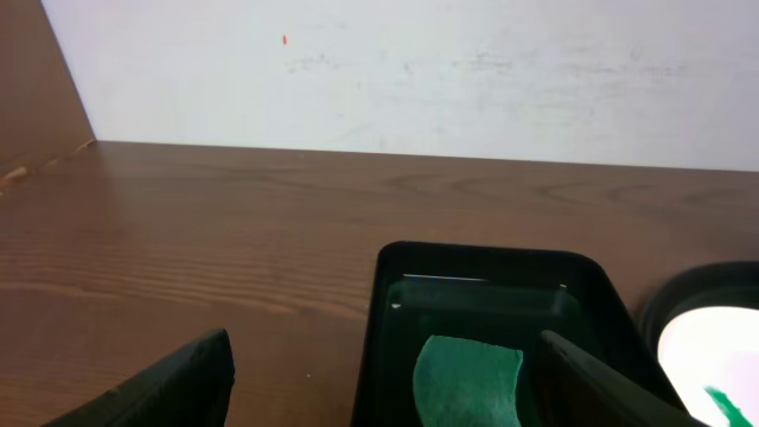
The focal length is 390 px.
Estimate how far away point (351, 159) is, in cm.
58.6
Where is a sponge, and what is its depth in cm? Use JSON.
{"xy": [465, 380], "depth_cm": 23.1}
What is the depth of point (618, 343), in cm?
27.4
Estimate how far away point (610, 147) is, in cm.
55.5
